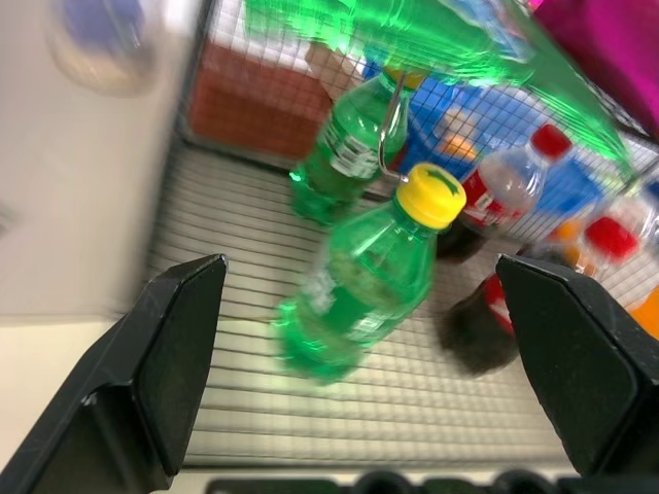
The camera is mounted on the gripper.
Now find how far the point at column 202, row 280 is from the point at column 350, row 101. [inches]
About 9 in.
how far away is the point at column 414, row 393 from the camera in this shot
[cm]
About 30 cm.
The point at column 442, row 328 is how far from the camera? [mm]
About 347 mm.
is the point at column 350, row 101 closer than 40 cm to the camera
Yes.
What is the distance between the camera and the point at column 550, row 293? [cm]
About 8 cm.
